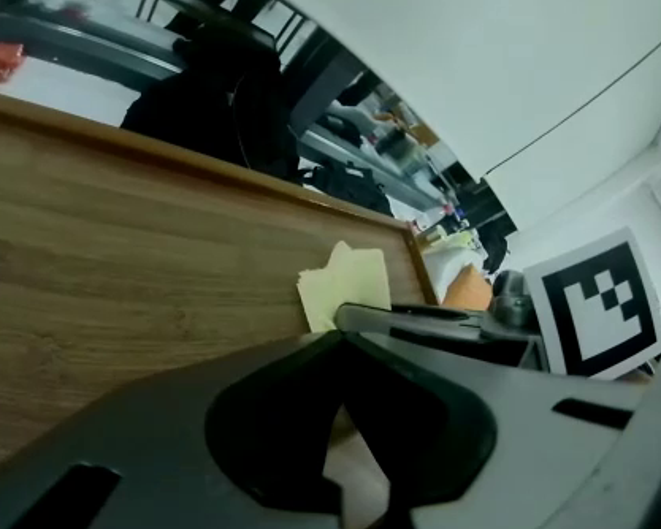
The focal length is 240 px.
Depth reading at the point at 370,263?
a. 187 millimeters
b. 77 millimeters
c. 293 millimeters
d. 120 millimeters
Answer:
a
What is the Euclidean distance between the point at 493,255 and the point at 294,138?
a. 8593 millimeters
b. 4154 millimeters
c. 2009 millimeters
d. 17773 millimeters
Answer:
c
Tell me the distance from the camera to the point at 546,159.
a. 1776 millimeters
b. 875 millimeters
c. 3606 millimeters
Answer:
b
